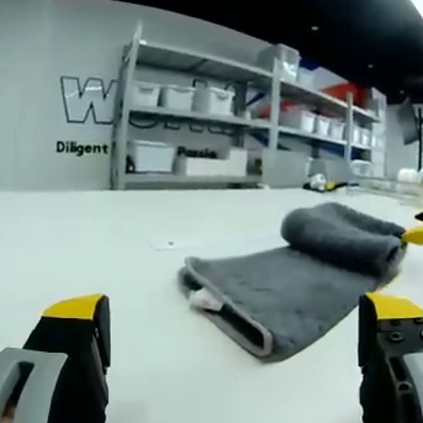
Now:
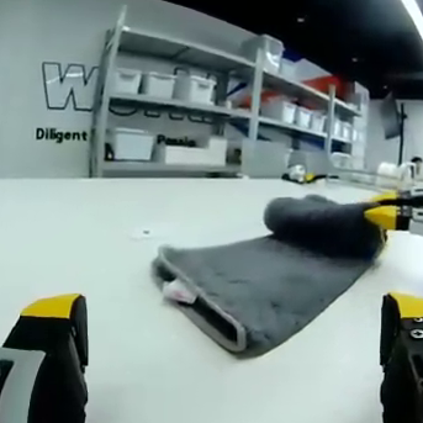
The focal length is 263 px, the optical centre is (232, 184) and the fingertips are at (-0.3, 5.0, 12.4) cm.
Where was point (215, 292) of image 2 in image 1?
[240, 300]
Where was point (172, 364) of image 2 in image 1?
[198, 369]
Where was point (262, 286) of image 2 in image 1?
[285, 294]
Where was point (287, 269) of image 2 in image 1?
[309, 277]
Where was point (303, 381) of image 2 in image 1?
[325, 383]
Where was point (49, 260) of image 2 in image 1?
[73, 270]
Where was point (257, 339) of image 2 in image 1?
[283, 344]
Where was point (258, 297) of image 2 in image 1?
[282, 304]
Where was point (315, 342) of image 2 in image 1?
[335, 346]
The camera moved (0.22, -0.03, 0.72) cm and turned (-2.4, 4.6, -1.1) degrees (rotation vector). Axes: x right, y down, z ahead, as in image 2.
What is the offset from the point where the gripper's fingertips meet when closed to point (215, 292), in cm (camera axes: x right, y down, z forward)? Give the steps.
Same point in image 1: (240, 300)
Lens distortion: small
With the camera's turn undone = (240, 300) rotated by (2.4, -4.6, 1.1) degrees = (217, 287)
Shift in y = 287 − 292 = -5 px, too small to triangulate
Estimated depth ≈ 21.9 cm
Right of the camera ≈ -1.5 cm
Down from the camera ≈ 9.7 cm
Offset = (right, down, depth) − fingertips = (-1.5, 9.7, 21.9) − (-0.3, 5.0, 12.4) = (-1.2, 4.7, 9.5) cm
Between the fingers? no
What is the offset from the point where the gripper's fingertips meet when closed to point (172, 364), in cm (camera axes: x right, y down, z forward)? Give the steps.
Same point in image 1: (198, 369)
Lens distortion: too large to triangulate
Estimated depth ≈ 14.2 cm
Right of the camera ≈ -4.0 cm
Down from the camera ≈ 12.1 cm
Offset = (right, down, depth) − fingertips = (-4.0, 12.1, 14.2) − (-0.3, 5.0, 12.4) = (-3.7, 7.1, 1.8) cm
Between the fingers? no
